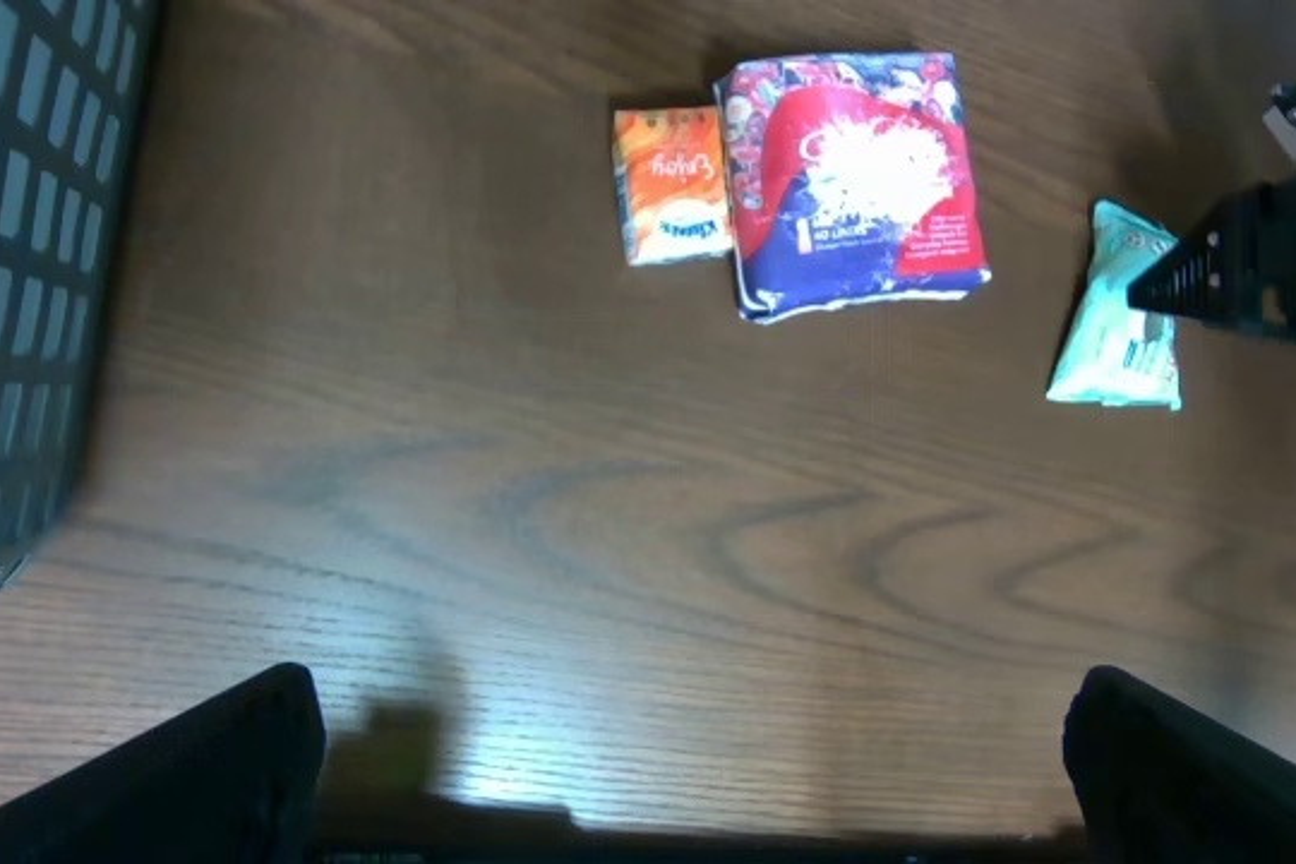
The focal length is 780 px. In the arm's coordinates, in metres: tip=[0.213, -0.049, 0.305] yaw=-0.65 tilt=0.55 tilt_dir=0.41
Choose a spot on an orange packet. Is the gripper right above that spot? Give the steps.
Orange packet: pixel (668, 142)
Spot straight below the gripper: (509, 504)
Offset right in the picture ≈ 0.072 m
Offset up in the picture ≈ 0.183 m
Picture right, in the arm's axes = (cos(yaw), sin(yaw)) = (cos(-0.65), sin(-0.65)) = (0.796, -0.605)
Picture up, in the arm's axes = (-sin(yaw), cos(yaw)) = (0.605, 0.796)
Move = offset right · picture right + offset up · picture up = 0.072 · (0.796, -0.605) + 0.183 · (0.605, 0.796) = (0.168, 0.102) m
Goal = tip + move = (0.213, -0.049) + (0.168, 0.102) = (0.381, 0.053) m
Distance to move = √(0.168² + 0.102²) = 0.197 m
Lined up (within 0.02 m)? 0.197 ≥ 0.02, so no
